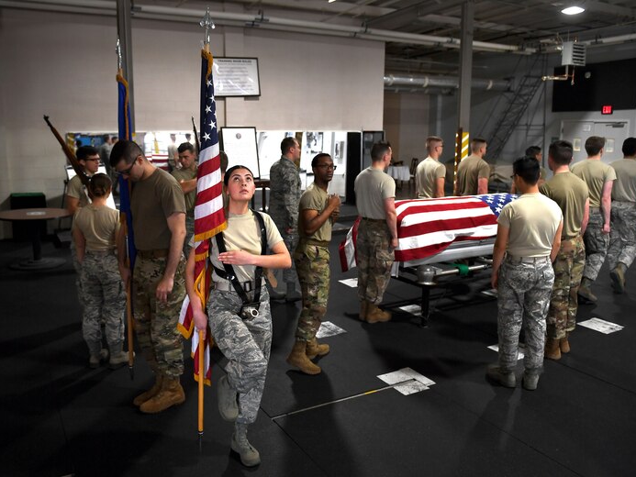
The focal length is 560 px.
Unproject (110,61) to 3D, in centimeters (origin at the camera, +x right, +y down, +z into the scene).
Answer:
(-343, -293, 931)

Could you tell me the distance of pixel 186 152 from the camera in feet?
17.3

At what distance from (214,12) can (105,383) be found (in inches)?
290

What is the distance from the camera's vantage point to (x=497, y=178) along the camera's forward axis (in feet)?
45.5

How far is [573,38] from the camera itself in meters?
13.5

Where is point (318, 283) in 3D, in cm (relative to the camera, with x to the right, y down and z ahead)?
(1, 32, 399)

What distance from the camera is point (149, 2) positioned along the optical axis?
9656 mm

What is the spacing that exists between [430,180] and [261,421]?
3748 millimetres

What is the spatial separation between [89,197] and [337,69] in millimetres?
8095

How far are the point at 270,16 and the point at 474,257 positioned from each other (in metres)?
6.35

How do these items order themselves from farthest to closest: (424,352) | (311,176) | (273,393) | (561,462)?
(311,176) → (424,352) → (273,393) → (561,462)

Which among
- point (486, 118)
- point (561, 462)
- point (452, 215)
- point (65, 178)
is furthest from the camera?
point (486, 118)

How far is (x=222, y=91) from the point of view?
10310 mm

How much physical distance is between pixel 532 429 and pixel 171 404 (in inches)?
86.7

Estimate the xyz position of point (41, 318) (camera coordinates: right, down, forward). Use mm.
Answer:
(-2582, 751, 5279)

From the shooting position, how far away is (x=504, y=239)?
142 inches

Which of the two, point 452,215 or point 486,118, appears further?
point 486,118

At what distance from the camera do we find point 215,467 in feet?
9.56

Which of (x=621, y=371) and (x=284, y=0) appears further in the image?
(x=284, y=0)

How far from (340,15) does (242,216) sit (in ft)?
31.2

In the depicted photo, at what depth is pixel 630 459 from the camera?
297 centimetres

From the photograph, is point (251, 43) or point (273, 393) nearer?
point (273, 393)

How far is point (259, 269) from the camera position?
2.88m
